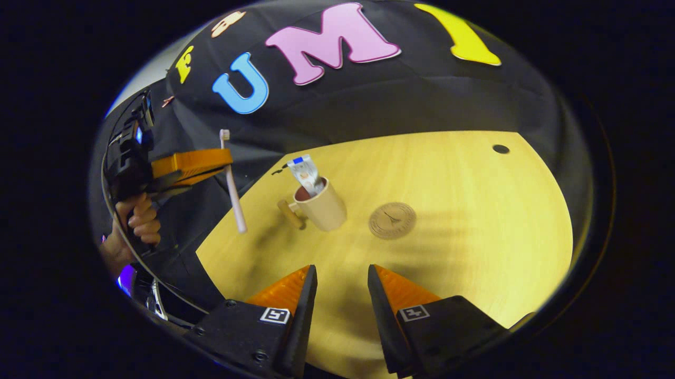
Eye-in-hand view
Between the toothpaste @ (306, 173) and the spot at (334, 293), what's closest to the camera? the spot at (334, 293)
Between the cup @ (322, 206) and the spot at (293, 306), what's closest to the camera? the spot at (293, 306)
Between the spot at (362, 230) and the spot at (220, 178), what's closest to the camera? the spot at (362, 230)
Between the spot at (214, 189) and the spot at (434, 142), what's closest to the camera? the spot at (434, 142)
